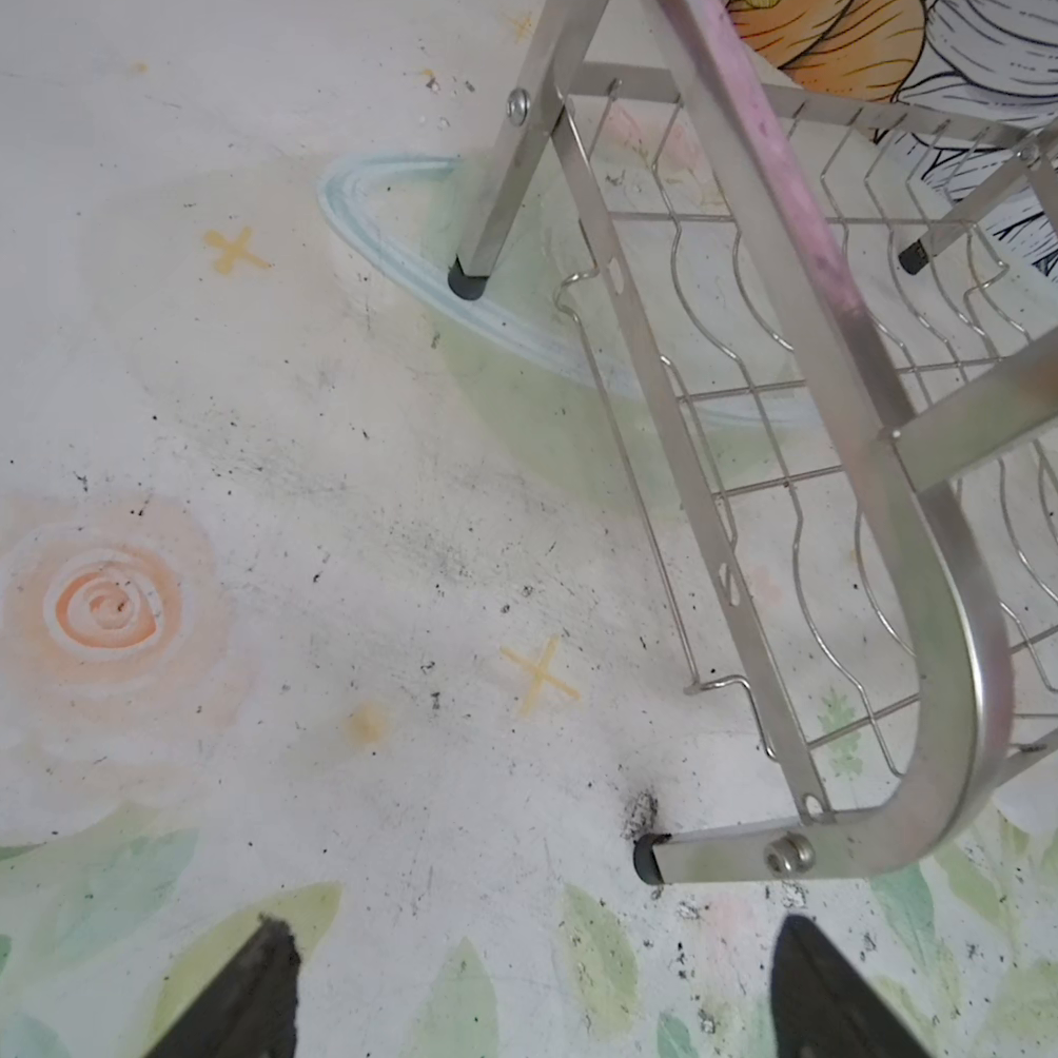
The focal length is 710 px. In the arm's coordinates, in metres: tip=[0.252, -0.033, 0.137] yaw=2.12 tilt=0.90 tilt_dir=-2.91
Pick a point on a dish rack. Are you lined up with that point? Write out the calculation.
Dish rack: pixel (877, 400)
Spot straight below the gripper: (377, 907)
Error right in the picture ≈ 0.059 m
Error up in the picture ≈ 0.086 m
Picture right, in the arm's axes = (cos(yaw), sin(yaw)) = (cos(2.12), sin(2.12)) = (-0.522, 0.853)
Picture up, in the arm's axes = (-sin(yaw), cos(yaw)) = (-0.853, -0.522)
Move = error right · picture right + error up · picture up = 0.059 · (-0.522, 0.853) + 0.086 · (-0.853, -0.522) = (-0.104, 0.005) m
Target = tip + move = (0.252, -0.033) + (-0.104, 0.005) = (0.148, -0.028) m
Distance to move = √((-0.104)² + 0.005²) = 0.104 m
Lined up (within 0.02 m)? 0.104 ≥ 0.02, so no
